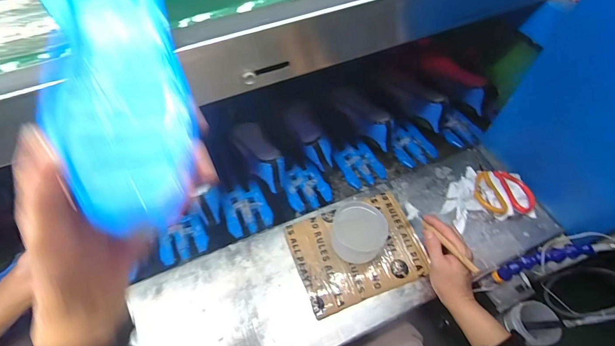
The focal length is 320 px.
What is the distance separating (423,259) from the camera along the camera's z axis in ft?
1.964

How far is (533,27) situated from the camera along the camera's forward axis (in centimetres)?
58.1

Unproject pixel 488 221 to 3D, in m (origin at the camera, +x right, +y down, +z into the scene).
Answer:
(0.367, 0.099, 0.667)

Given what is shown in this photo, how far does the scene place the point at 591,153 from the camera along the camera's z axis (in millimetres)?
664

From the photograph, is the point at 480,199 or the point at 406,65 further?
the point at 406,65

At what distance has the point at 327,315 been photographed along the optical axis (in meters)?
0.541

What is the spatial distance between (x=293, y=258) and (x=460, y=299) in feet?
0.932

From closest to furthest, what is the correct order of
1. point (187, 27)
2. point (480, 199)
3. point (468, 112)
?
1. point (187, 27)
2. point (480, 199)
3. point (468, 112)

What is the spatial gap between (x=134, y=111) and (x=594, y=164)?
0.835 meters

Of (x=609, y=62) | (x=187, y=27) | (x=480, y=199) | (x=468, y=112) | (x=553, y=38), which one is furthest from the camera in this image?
(x=468, y=112)

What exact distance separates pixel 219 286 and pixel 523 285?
58.5 cm

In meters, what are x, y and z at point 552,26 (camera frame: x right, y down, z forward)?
(0.410, -0.244, 0.558)

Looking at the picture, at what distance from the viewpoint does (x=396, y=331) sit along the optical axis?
0.700m

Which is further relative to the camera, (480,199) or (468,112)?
(468,112)

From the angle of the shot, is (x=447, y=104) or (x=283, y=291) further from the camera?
(x=447, y=104)

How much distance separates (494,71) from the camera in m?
0.753

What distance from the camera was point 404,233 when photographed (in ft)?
2.052

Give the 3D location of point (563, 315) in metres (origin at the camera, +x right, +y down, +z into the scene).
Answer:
(0.495, 0.278, 0.637)

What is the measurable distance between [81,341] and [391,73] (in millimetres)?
805

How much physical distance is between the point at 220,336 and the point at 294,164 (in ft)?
1.271

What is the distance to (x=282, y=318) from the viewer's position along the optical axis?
1.789 feet

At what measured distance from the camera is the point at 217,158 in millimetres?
745

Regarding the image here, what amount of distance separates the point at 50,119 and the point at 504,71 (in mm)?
810
